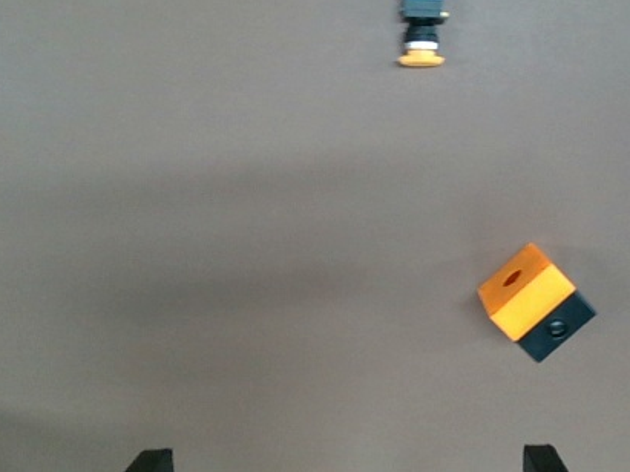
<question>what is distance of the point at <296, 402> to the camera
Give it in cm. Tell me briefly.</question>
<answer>From the viewpoint of this photo, the point at <296, 402> is 63.0 cm away.</answer>
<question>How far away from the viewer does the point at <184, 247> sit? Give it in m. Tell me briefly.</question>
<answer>The distance from the camera to the point at <184, 247> is 0.596 m.</answer>
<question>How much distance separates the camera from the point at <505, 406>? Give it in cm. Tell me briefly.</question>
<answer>In this image, the depth of the point at <505, 406> is roughly 60.9 cm.</answer>
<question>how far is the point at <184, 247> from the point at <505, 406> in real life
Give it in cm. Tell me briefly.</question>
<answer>Taking depth into account, the point at <505, 406> and the point at <184, 247> are 36.9 cm apart.</answer>
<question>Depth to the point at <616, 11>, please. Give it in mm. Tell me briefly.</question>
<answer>The z-distance from the camera to the point at <616, 11> is 497 mm.</answer>
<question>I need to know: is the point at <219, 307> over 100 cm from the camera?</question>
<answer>no</answer>
